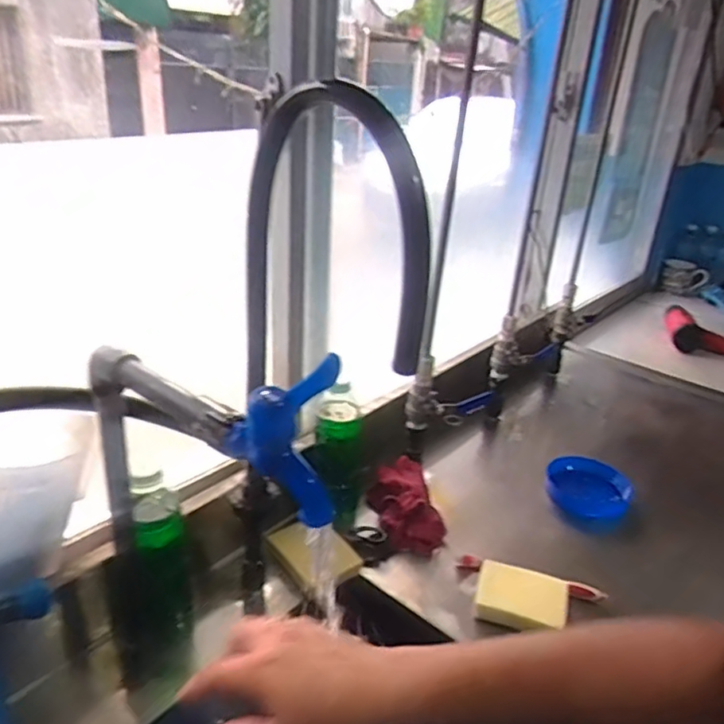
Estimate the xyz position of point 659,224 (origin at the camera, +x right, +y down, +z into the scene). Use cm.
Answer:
(88.6, -40.9, 186.5)

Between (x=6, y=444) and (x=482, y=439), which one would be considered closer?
(x=6, y=444)

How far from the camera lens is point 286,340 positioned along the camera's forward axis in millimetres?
868

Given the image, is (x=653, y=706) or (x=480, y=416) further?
(x=480, y=416)

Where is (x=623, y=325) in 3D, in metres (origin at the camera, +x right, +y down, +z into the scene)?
(0.697, -0.099, 1.670)

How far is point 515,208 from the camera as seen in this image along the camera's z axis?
50.85 inches

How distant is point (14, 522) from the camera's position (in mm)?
558

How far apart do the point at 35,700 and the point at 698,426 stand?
1.086 meters

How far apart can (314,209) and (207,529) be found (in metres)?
0.440

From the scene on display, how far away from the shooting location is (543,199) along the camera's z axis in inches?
50.43

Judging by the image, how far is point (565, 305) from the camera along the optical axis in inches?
47.57

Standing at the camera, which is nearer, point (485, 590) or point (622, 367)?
point (485, 590)

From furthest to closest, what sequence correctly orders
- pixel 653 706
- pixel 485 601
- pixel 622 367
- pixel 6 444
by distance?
pixel 622 367 → pixel 485 601 → pixel 6 444 → pixel 653 706

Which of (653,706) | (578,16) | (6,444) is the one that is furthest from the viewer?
(578,16)

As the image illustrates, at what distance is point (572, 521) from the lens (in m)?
0.898

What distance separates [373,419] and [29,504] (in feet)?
1.782

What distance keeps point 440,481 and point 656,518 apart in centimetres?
35.6

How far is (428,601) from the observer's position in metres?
0.755

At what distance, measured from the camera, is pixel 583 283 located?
170.3 centimetres

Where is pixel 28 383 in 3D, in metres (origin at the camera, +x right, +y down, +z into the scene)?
(-0.333, 0.022, 0.633)

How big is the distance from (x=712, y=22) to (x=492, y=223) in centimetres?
73.0

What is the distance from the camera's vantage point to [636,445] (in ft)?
3.614

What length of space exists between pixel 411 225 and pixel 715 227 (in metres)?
1.839
